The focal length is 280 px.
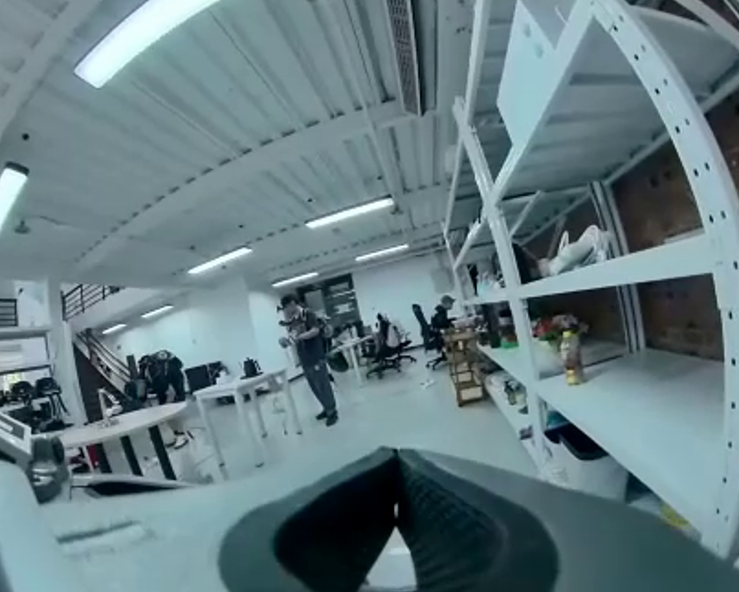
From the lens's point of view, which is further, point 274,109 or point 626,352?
point 274,109

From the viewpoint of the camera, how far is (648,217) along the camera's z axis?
2.631 feet

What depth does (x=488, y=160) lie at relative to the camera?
4.943 ft

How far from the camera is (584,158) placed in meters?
0.770

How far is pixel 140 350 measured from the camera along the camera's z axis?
16.756 feet

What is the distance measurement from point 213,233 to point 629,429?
478.9 cm

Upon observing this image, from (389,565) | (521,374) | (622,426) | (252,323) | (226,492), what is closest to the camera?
(622,426)

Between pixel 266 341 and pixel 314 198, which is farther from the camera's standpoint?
pixel 266 341

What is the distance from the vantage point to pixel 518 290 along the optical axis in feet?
3.385

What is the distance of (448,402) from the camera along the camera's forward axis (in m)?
2.719

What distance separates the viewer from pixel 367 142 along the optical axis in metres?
2.757

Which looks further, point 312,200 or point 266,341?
point 266,341

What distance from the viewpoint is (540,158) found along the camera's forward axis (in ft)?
2.437

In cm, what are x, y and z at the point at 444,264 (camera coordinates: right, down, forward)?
(138.5, -58.8, 498.5)

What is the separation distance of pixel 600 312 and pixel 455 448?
4.330ft

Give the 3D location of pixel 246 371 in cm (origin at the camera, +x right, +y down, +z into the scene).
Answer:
(-125.4, 74.7, 265.1)

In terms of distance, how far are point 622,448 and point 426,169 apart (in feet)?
12.251

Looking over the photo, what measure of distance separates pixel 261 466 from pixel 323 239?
3841 millimetres

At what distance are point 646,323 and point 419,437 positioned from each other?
1.801m

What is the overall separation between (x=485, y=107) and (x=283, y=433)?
3436 mm

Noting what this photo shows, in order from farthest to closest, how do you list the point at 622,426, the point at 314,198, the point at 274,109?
the point at 314,198, the point at 274,109, the point at 622,426

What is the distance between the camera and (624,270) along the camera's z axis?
37.5 cm

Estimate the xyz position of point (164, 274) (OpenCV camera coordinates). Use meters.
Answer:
(-3.907, -0.455, 4.696)
